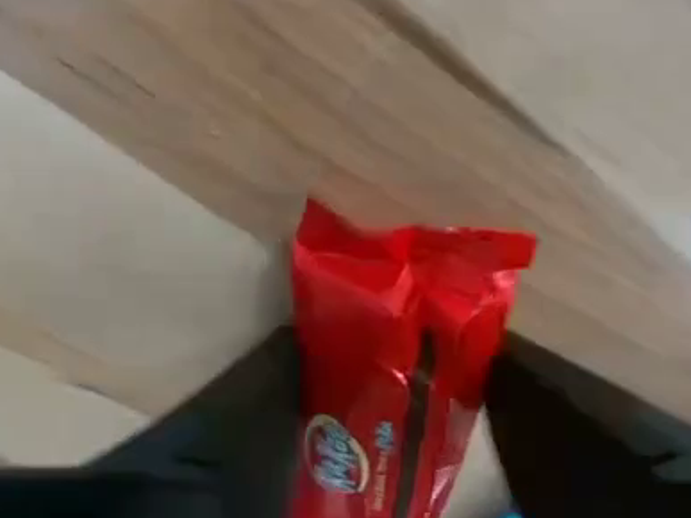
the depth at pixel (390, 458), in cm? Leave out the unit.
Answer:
9.3
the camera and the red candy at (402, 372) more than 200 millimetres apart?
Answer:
no
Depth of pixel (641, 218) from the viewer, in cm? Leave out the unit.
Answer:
9.6
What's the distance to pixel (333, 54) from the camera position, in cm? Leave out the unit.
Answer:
8.1
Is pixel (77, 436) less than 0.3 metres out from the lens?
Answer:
yes
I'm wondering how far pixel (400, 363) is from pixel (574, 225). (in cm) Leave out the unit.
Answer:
3.8
